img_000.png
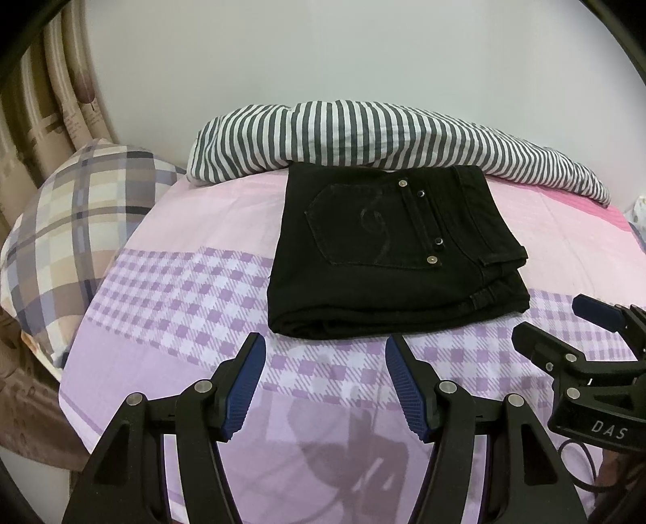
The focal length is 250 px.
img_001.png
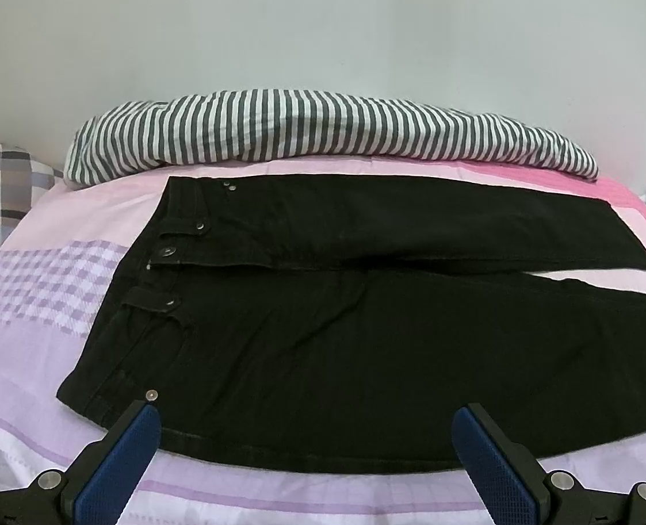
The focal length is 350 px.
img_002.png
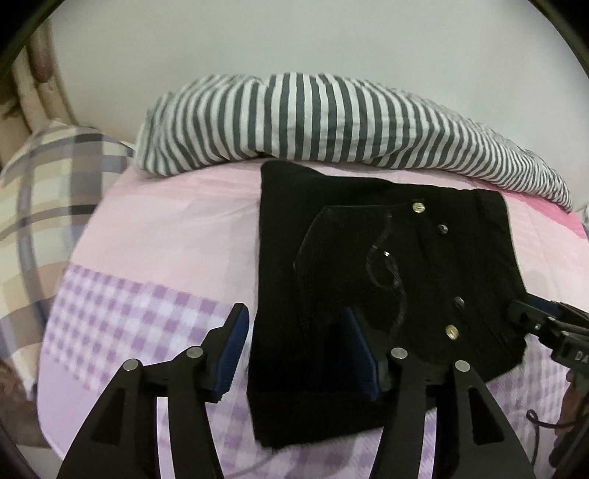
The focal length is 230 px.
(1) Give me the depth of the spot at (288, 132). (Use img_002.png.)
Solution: 222 mm
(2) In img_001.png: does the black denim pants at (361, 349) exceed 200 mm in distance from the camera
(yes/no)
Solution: yes
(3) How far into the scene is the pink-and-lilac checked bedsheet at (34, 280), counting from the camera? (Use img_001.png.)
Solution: 335 mm
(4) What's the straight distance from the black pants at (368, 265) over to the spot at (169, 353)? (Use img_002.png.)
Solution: 172 mm
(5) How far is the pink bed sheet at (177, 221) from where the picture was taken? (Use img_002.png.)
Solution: 225 mm
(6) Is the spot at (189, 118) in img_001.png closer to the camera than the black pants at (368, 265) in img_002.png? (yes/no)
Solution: no
